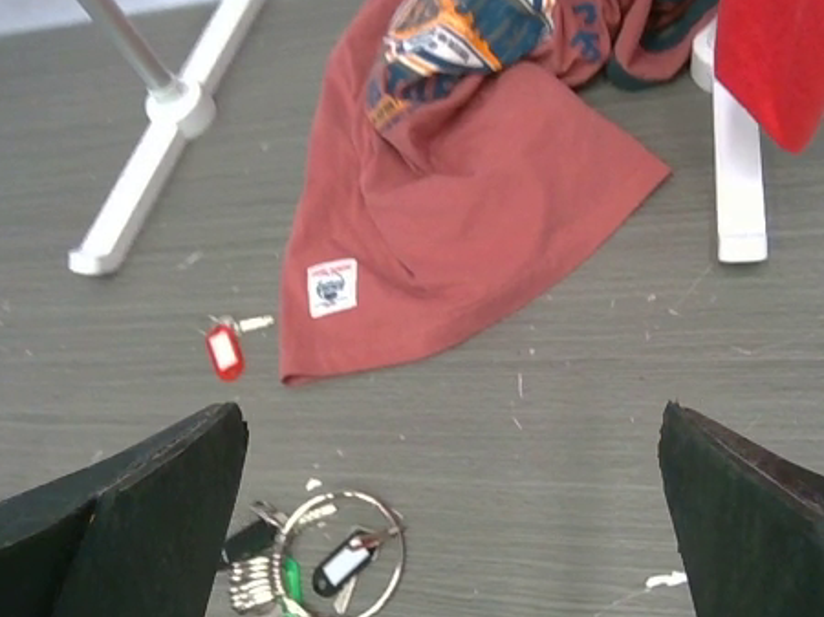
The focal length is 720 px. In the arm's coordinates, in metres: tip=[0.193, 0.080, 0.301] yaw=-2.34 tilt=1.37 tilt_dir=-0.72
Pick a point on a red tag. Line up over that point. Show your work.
Red tag: at (222, 341)
Spot straight below the gripper: (593, 607)
Error right in the image: about -0.263 m
Error up in the image: about 0.199 m
Image right, in the arm's axes = (cos(yaw), sin(yaw)) = (cos(-2.34), sin(-2.34)) = (-0.696, -0.718)
Image up, in the arm's axes = (-sin(yaw), cos(yaw)) = (0.718, -0.696)
Move = error right * image right + error up * image up = -0.263 * (-0.696, -0.718) + 0.199 * (0.718, -0.696) = (0.326, 0.050) m
New position = tip + move = (0.193, 0.080) + (0.326, 0.050) = (0.519, 0.130) m
Distance to move = sqrt(0.326^2 + 0.050^2) = 0.330 m
Lined up before the move (within 0.02 m)? 0.330 >= 0.02, so no
